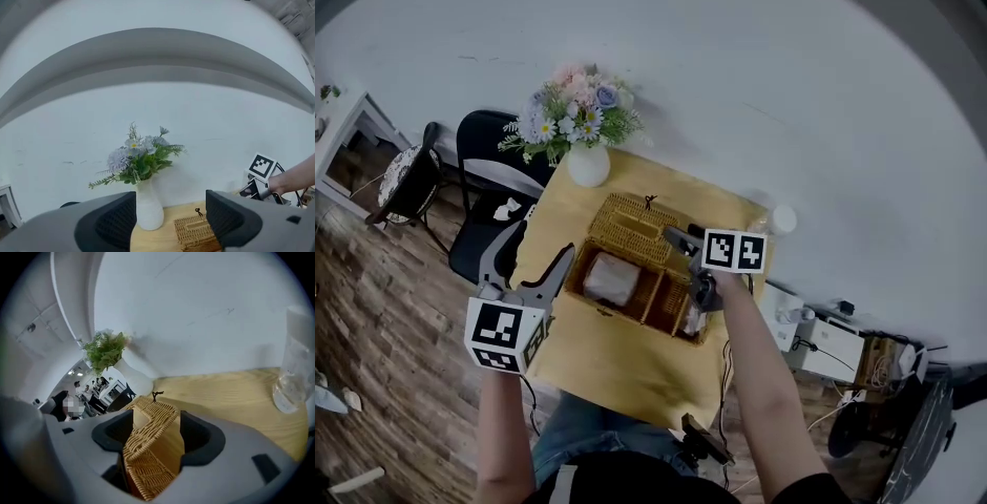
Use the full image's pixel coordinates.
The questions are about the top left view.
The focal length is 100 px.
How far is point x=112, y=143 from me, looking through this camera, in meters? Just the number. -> 0.421
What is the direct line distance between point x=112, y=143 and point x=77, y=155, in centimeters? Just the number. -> 20.1
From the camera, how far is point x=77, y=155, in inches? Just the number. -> 16.2
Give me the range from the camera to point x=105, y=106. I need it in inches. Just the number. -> 17.7
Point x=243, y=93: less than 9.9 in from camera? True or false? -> false
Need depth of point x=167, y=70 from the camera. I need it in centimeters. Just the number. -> 47.5
